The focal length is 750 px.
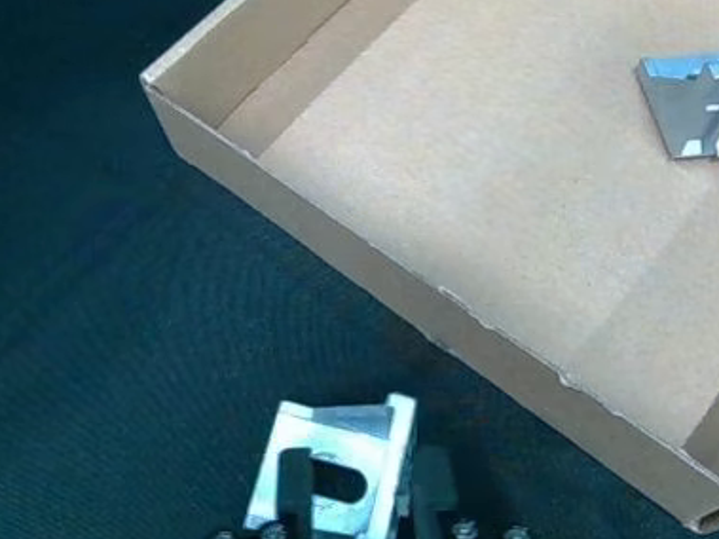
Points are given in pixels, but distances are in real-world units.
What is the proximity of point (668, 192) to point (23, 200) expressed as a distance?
0.712ft

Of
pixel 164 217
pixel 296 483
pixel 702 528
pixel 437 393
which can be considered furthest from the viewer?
pixel 164 217

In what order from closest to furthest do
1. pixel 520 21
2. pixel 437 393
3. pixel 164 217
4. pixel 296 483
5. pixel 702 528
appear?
pixel 296 483 < pixel 702 528 < pixel 437 393 < pixel 164 217 < pixel 520 21

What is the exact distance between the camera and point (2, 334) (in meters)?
0.233

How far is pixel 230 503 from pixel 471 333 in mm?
81

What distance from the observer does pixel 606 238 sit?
237 mm

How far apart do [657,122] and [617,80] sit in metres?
0.023

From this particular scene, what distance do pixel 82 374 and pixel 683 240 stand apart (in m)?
0.189

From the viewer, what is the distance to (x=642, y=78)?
259 millimetres

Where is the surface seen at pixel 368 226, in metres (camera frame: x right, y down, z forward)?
(0.003, -0.014, 0.243)

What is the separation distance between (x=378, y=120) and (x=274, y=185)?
0.063 meters

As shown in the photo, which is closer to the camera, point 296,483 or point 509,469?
point 296,483

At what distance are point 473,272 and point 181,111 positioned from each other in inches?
4.03

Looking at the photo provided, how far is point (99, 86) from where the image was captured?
277 millimetres

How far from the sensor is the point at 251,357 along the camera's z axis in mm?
226

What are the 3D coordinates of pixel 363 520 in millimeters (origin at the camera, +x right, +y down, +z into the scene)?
(1, 61, 186)

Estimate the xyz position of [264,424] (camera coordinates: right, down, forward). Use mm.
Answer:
(-28, 44, 218)

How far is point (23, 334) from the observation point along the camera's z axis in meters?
0.233

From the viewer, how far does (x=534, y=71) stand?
26.8 cm

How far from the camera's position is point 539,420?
21.5 centimetres

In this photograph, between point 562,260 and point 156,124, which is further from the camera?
point 156,124

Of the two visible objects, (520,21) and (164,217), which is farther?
(520,21)

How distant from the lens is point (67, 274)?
24.1 centimetres
